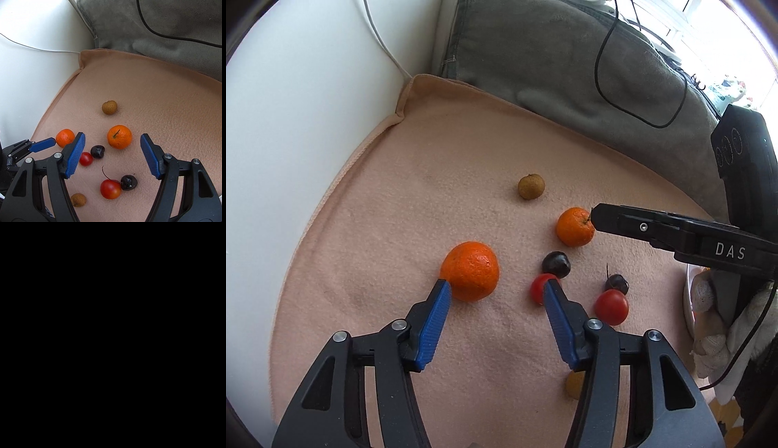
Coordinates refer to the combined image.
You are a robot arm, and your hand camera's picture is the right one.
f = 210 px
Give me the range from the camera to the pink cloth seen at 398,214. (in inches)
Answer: Around 6.4 inches.
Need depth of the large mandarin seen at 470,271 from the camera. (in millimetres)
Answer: Around 125 millimetres.
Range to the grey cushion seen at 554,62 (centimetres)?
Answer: Around 20.7 centimetres.
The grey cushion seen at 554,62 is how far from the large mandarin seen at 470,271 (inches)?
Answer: Around 10.7 inches.
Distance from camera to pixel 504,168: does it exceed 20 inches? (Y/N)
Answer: N.
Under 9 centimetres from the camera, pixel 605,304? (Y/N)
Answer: N.
